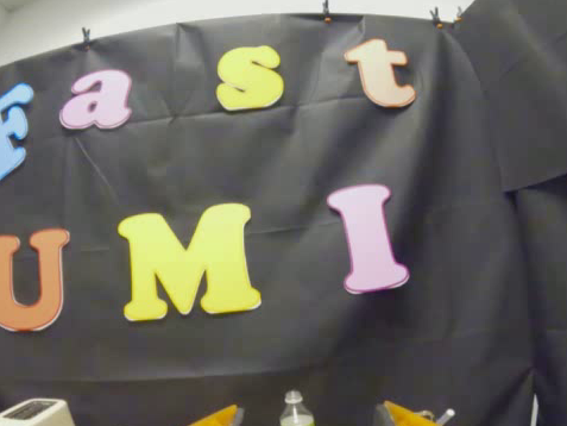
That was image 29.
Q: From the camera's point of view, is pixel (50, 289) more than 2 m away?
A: no
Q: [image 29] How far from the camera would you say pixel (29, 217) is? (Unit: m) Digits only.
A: 0.940
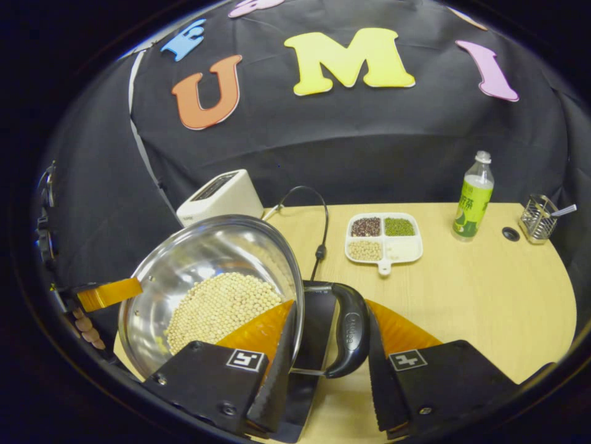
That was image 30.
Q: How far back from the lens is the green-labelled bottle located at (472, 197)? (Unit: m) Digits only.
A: 0.254
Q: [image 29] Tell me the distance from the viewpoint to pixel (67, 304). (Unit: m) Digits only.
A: 0.894
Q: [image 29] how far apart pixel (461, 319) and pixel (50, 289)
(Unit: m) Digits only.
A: 1.122
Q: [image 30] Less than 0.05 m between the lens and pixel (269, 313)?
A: no
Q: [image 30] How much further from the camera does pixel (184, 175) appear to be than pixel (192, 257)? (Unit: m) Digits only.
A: 0.486
